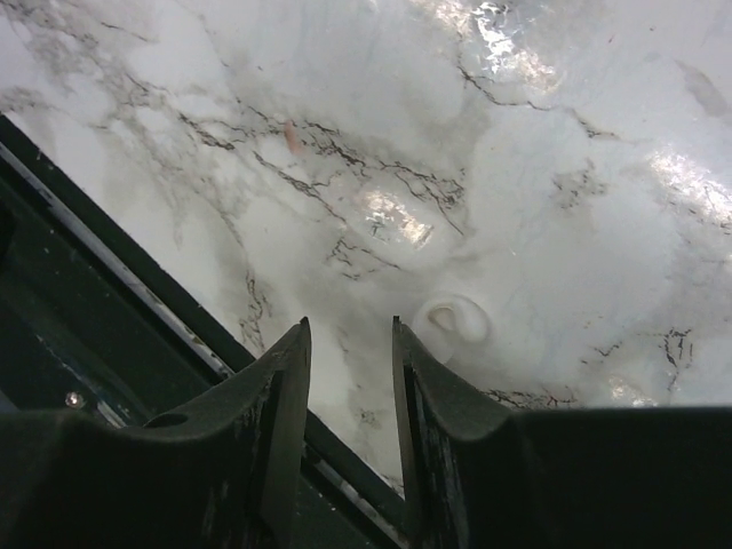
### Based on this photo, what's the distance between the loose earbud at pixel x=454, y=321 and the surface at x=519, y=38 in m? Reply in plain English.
A straight line from the loose earbud at pixel x=454, y=321 to the surface at x=519, y=38 would be 0.098m long.

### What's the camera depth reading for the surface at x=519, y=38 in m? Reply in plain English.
Relative to the camera, the surface at x=519, y=38 sits at a depth of 0.141m.

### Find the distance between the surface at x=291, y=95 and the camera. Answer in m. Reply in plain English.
The surface at x=291, y=95 is at a depth of 0.172m.

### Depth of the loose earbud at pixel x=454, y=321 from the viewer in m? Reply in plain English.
From where the picture was taken, the loose earbud at pixel x=454, y=321 is about 0.169m away.

